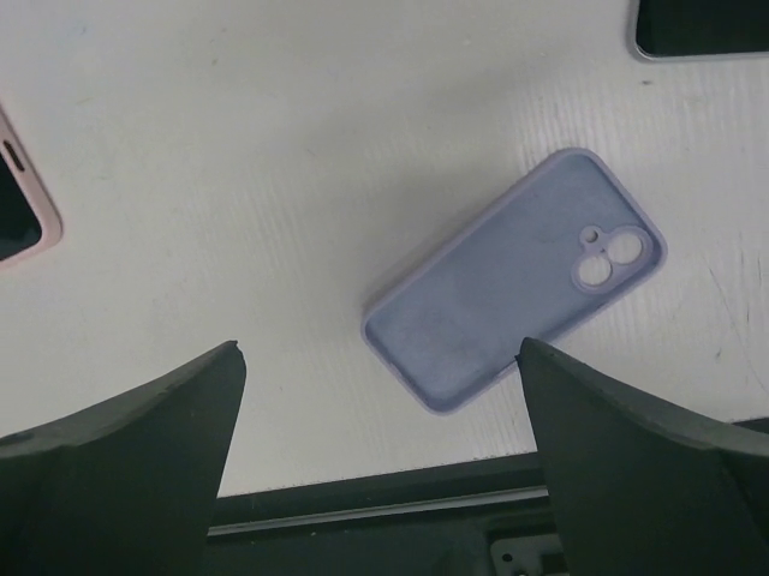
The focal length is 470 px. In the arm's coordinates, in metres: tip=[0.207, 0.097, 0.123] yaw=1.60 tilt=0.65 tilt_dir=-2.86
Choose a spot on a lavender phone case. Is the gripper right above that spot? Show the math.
Lavender phone case: at (502, 285)
Where the gripper would land: (422, 276)
Error right in the picture ~ 0.043 m
Error up in the picture ~ -0.003 m
Picture right, in the arm's axes = (cos(yaw), sin(yaw)) = (cos(1.60), sin(1.60)) = (-0.029, 1.000)
Picture up, in the arm's axes = (-sin(yaw), cos(yaw)) = (-1.000, -0.029)
Move = error right * picture right + error up * picture up = 0.043 * (-0.029, 1.000) + (-0.003) * (-1.000, -0.029) = (0.002, 0.043) m
New position = tip + move = (0.207, 0.097) + (0.002, 0.043) = (0.209, 0.140) m
Distance to move = sqrt(0.002**2 + 0.043**2) = 0.043 m
Lined up (within 0.02 m)? 0.043 >= 0.02, so no
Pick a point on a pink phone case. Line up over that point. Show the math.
Pink phone case: at (28, 179)
Where the gripper would land: (422, 276)
Error right in the picture ~ -0.237 m
Error up in the picture ~ 0.053 m
Picture right, in the arm's axes = (cos(yaw), sin(yaw)) = (cos(1.60), sin(1.60)) = (-0.029, 1.000)
Picture up, in the arm's axes = (-sin(yaw), cos(yaw)) = (-1.000, -0.029)
Move = error right * picture right + error up * picture up = -0.237 * (-0.029, 1.000) + 0.053 * (-1.000, -0.029) = (-0.046, -0.239) m
New position = tip + move = (0.207, 0.097) + (-0.046, -0.239) = (0.161, -0.142) m
Distance to move = sqrt((-0.046)**2 + (-0.239)**2) = 0.243 m
Lined up before moving (within 0.02 m)? 0.243 >= 0.02, so no
